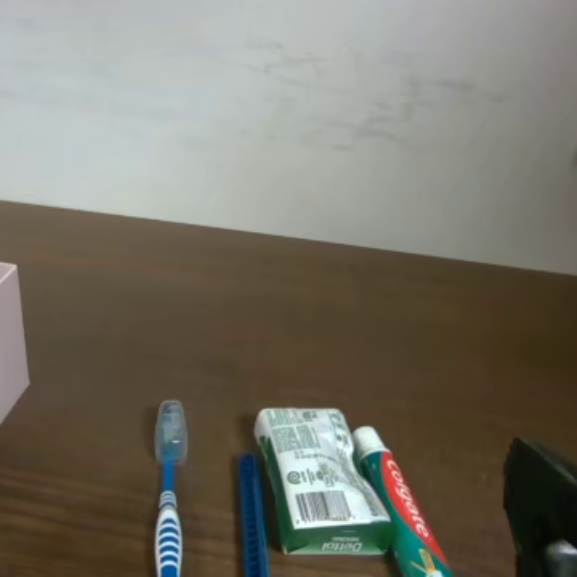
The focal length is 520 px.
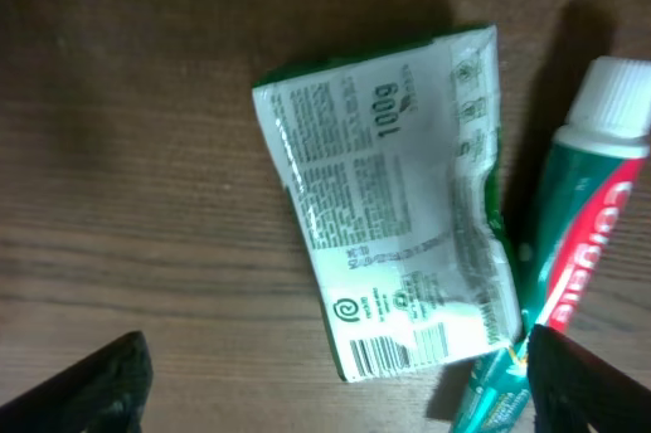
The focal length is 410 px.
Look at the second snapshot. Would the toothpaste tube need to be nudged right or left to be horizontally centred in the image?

left

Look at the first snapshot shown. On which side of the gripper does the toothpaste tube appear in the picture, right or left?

right

